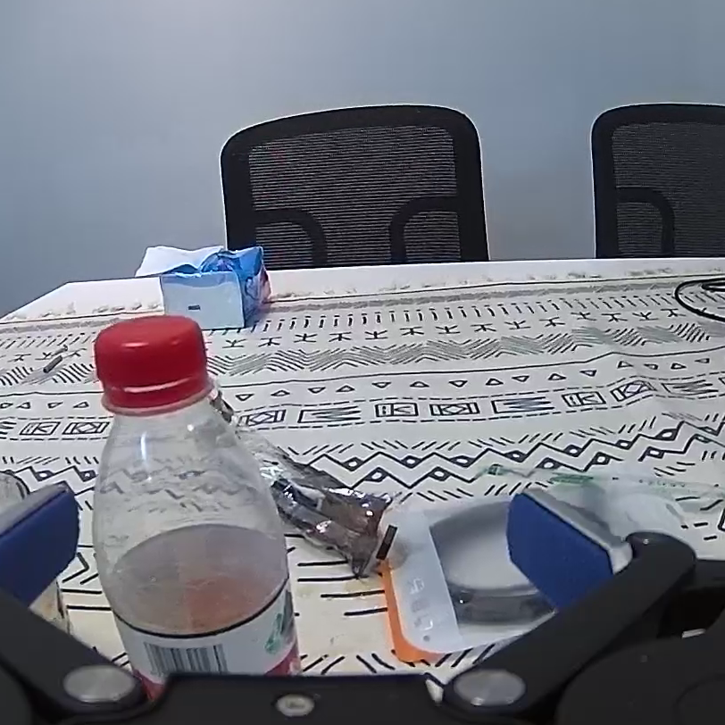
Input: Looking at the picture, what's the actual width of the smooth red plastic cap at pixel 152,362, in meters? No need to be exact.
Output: Around 0.03 meters, I'd say.
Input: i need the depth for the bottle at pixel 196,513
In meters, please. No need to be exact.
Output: Roughly 0.19 meters from the viewpoint.
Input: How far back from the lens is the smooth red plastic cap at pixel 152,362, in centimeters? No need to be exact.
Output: 19 centimeters from the camera.
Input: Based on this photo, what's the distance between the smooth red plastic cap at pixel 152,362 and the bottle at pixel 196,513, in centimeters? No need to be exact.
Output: roughly 5 centimeters
